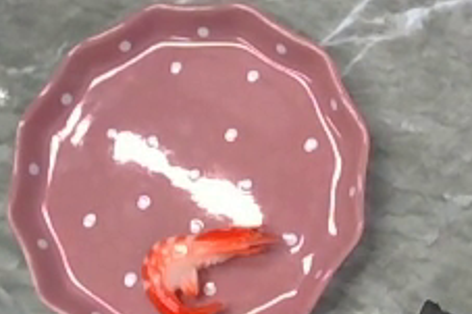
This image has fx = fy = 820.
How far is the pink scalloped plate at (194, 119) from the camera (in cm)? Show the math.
Physical span ~ 19.0 cm
Opposite edges: (16, 166), (362, 194)
Span in pixels = sqrt((362 - 16)**2 + (194 - 166)**2) = 347 px
Depth = focal length * physical span / span in pixels = 820 * 19.0 / 347 = 44.9 cm
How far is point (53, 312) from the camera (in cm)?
45.8
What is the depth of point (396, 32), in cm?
44.5
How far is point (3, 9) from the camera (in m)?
0.502
